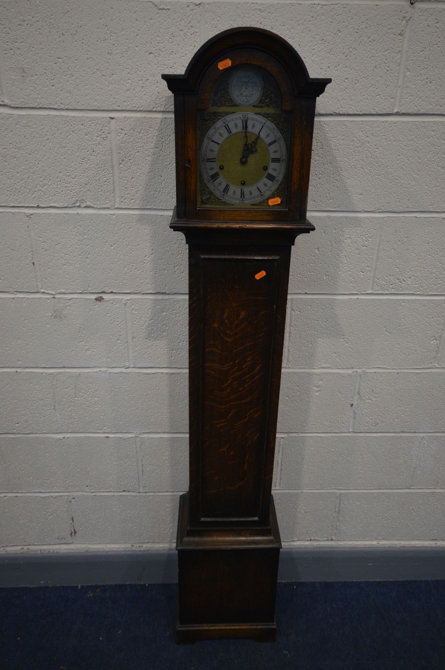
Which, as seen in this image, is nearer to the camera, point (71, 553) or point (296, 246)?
point (296, 246)

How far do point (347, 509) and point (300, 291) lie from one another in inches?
31.8

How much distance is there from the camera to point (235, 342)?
3.76 ft

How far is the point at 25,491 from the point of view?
1.58 metres

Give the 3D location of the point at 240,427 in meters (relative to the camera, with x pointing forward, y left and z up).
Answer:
(1.24, -0.05, -0.24)

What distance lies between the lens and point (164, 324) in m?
1.38

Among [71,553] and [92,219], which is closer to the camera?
[92,219]

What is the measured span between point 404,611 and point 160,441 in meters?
1.00

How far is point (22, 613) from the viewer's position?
5.13ft

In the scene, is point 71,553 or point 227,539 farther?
point 71,553

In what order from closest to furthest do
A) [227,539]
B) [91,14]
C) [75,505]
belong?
[91,14] → [227,539] → [75,505]

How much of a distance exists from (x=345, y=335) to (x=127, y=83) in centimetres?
90

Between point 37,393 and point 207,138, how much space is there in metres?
0.93

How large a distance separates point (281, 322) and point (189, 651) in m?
1.08

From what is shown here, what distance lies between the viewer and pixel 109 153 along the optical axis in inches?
47.8

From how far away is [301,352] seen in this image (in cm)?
143

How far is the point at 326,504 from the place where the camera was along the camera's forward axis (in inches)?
64.2

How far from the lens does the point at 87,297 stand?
1.35 metres

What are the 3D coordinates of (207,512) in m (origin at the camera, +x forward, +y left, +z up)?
(1.34, 0.04, -0.50)

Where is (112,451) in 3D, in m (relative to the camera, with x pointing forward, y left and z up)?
(1.54, 0.36, -0.38)

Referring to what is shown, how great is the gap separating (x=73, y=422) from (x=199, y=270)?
0.73m

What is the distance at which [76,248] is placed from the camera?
4.26 feet

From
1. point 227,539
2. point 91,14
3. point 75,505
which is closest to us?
point 91,14
